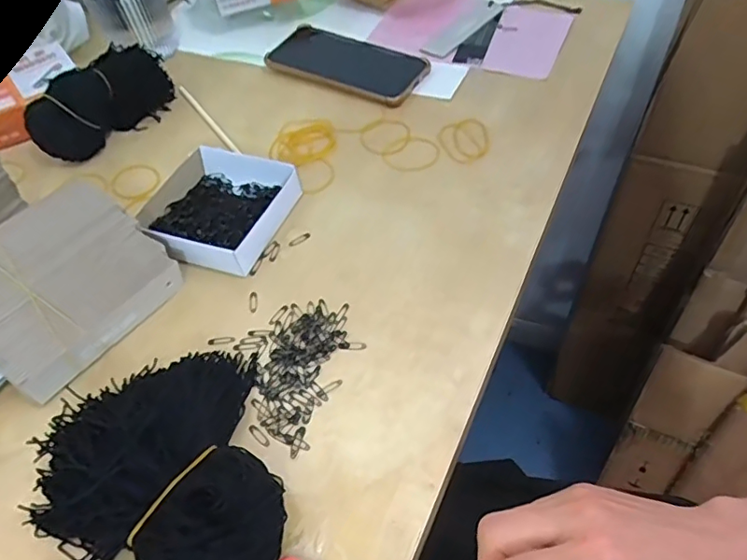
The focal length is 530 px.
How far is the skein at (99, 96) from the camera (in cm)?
51.7
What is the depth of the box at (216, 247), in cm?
44.1
